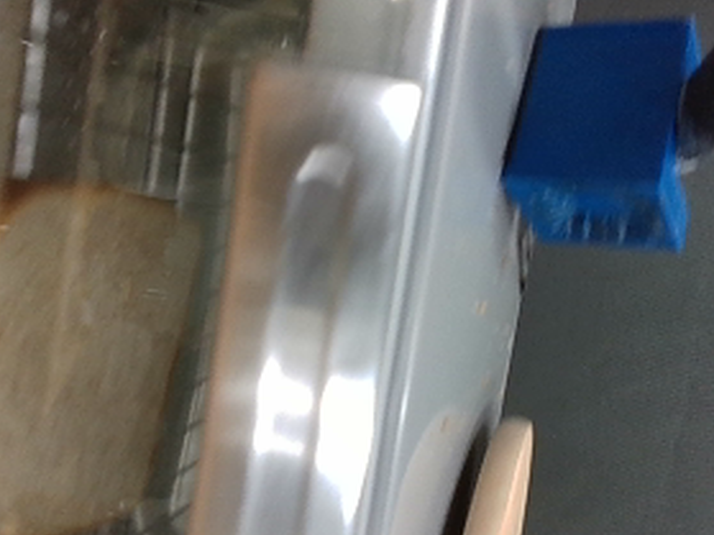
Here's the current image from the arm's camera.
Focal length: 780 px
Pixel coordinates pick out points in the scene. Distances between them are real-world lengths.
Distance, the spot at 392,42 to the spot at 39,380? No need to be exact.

0.13 m

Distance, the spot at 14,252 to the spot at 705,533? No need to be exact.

0.39 m

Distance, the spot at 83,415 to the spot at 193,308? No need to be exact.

0.06 m

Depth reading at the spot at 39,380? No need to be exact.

0.20 m

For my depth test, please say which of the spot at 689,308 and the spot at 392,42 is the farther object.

the spot at 689,308

